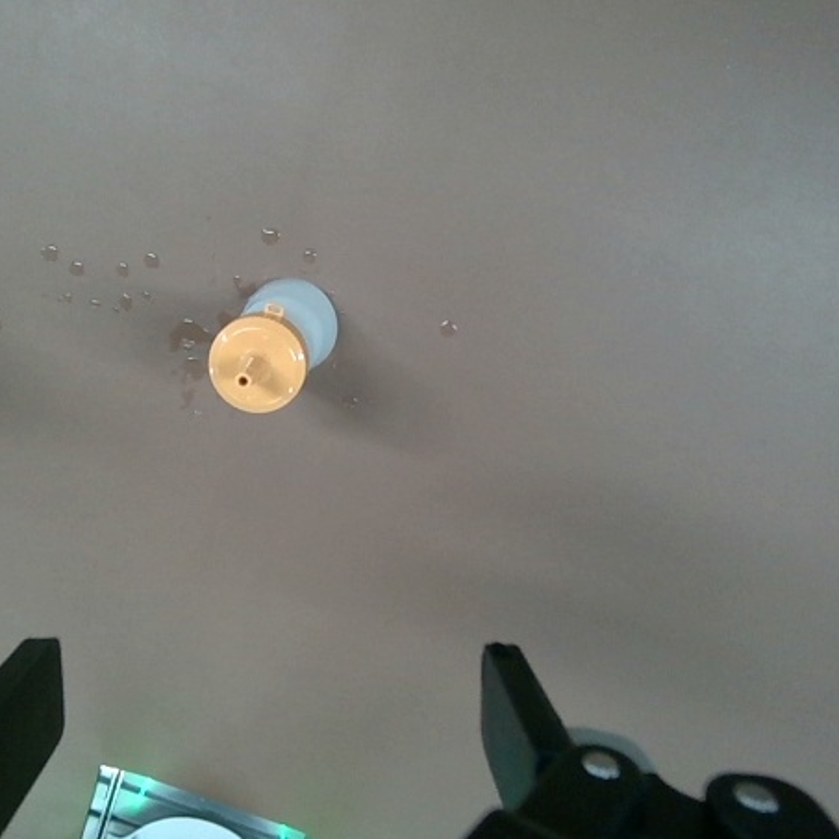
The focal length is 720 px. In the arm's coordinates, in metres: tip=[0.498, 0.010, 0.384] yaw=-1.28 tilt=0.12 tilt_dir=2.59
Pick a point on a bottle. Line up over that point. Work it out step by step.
Bottle: at (267, 347)
Spot straight below the gripper: (352, 375)
Gap right in the image ≈ -0.037 m
Gap up in the image ≈ 0.043 m
Image right, in the arm's axes = (cos(yaw), sin(yaw)) = (cos(-1.28), sin(-1.28)) = (0.287, -0.958)
Image up, in the arm's axes = (-sin(yaw), cos(yaw)) = (0.958, 0.287)
Move = gap right * image right + gap up * image up = -0.037 * (0.287, -0.958) + 0.043 * (0.958, 0.287) = (0.031, 0.048) m
Goal = tip + move = (0.498, 0.010) + (0.031, 0.048) = (0.529, 0.058) m
Distance to move = sqrt(0.031^2 + 0.048^2) = 0.057 m
Lined up before the move (within 0.02 m)? 0.057 >= 0.02, so no
